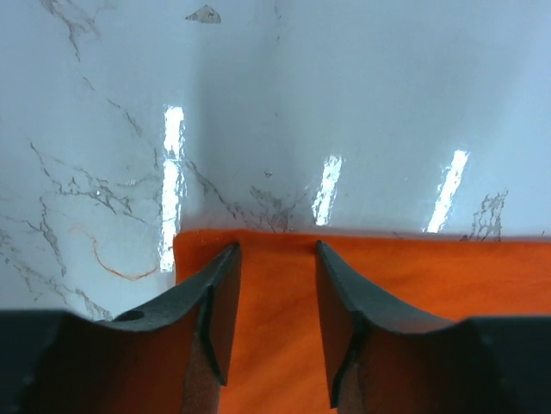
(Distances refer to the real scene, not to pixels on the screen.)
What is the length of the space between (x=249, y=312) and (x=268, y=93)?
0.10m

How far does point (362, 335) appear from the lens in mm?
65

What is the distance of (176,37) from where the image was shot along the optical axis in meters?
0.12

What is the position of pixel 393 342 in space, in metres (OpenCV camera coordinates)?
(0.016, 0.019, 0.047)

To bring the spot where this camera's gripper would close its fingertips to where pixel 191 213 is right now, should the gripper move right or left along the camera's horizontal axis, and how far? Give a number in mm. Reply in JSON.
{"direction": "left", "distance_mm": 37}

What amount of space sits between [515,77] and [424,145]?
0.04 m

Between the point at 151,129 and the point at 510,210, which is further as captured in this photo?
the point at 510,210

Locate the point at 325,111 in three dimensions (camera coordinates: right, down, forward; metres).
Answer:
(0.018, -0.039, 0.135)

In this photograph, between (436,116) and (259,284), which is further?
(259,284)

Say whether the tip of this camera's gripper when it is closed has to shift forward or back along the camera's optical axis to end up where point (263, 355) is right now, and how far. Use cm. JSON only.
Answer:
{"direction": "forward", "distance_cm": 3.1}

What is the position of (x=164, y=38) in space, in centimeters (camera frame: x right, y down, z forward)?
(-4.1, -6.0, 11.9)

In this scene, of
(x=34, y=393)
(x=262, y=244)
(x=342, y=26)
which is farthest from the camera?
(x=262, y=244)

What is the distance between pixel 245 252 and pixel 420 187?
0.278 feet

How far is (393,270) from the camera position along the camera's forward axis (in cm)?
16.7

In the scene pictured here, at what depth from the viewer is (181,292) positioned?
0.294 feet

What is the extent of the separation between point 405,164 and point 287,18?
3.01 inches

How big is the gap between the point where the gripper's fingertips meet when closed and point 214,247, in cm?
2.8

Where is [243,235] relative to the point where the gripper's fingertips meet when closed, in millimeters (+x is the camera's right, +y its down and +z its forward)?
(-15, -7, 2)

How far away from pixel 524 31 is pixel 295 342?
17.3 centimetres

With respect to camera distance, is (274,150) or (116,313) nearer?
(274,150)

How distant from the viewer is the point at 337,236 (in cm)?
15.8

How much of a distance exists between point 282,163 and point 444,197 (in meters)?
0.08

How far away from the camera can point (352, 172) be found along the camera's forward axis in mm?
147

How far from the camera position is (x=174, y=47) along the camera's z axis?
0.12 metres

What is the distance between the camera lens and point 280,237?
154 millimetres

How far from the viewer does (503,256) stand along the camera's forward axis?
17.3cm

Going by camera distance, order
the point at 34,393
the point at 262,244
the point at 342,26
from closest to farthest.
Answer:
the point at 34,393, the point at 342,26, the point at 262,244
